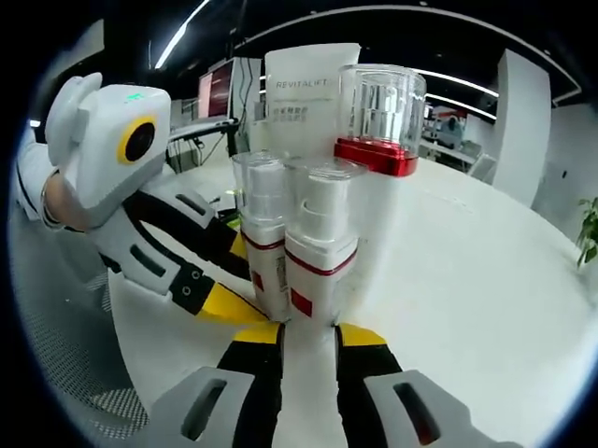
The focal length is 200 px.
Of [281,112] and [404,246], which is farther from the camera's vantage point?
[404,246]

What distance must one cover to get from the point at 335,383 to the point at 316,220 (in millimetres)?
114

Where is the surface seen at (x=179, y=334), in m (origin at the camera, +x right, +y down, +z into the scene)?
(-0.110, 0.085, 0.122)

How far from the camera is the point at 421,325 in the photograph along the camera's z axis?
0.463ft

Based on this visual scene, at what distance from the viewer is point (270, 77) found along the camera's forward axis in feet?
0.300

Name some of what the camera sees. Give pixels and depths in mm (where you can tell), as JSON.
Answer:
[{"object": "grey mesh chair", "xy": [65, 327]}, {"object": "white REVITALIFT tube", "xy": [304, 103], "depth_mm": 92}]

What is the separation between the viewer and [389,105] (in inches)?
2.57

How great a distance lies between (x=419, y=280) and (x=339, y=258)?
156 mm

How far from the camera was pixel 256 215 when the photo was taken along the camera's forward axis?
88 millimetres

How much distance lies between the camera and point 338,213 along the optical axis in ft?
0.227

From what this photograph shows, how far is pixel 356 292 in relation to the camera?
11.0 centimetres

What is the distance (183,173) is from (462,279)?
694 millimetres

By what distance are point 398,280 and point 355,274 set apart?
4.37 inches

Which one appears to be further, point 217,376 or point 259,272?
point 259,272

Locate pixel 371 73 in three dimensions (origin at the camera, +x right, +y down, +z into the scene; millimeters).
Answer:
(26, -69, 62)

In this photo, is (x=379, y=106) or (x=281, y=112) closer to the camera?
(x=379, y=106)

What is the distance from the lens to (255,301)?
16.1 cm

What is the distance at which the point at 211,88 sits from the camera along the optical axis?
0.564 metres
